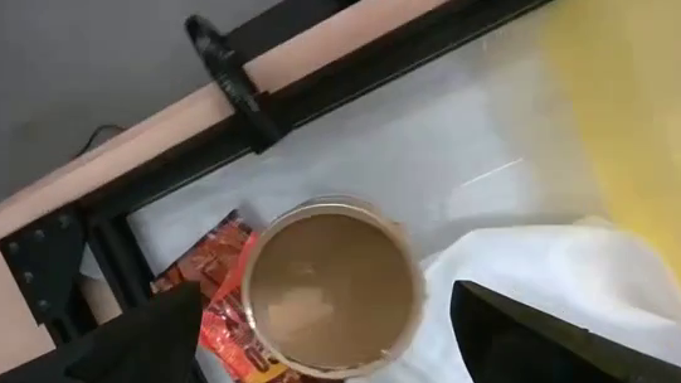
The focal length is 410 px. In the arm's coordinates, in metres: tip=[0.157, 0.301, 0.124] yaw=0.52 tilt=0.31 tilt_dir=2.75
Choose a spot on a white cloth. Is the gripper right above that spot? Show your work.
White cloth: at (555, 271)
Where the gripper would land: (339, 282)
Gap right in the picture ≈ 0.092 m
Gap up in the picture ≈ -0.008 m (as if seen from straight overhead; perspective puts the point's pixel above the landing spot)
Picture right, in the arm's axes = (cos(yaw), sin(yaw)) = (cos(0.52), sin(0.52)) = (0.868, 0.497)
Picture up, in the arm's axes = (-sin(yaw), cos(yaw)) = (-0.497, 0.868)
Move = gap right × picture right + gap up × picture up = 0.092 × (0.868, 0.497) + (-0.008) × (-0.497, 0.868) = (0.084, 0.039) m
Goal = tip + move = (0.157, 0.301) + (0.084, 0.039) = (0.241, 0.340) m
Length of the move = √(0.084² + 0.039²) = 0.093 m
Lined up (within 0.02 m)? 0.093 ≥ 0.02, so no
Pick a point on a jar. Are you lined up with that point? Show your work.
Jar: at (330, 289)
Where the gripper would land: (339, 282)
Gap right in the picture ≈ -0.002 m
Gap up in the picture ≈ -0.002 m
Picture right, in the arm's axes = (cos(yaw), sin(yaw)) = (cos(0.52), sin(0.52)) = (0.868, 0.497)
Picture up, in the arm's axes = (-sin(yaw), cos(yaw)) = (-0.497, 0.868)
Move = gap right × picture right + gap up × picture up = -0.002 × (0.868, 0.497) + (-0.002) × (-0.497, 0.868) = (-0.001, -0.003) m
Goal = tip + move = (0.157, 0.301) + (-0.001, -0.003) = (0.156, 0.298) m
Length of the move = √((-0.001)² + (-0.003)²) = 0.003 m
Lined up (within 0.02 m)? 0.003 < 0.02, so yes
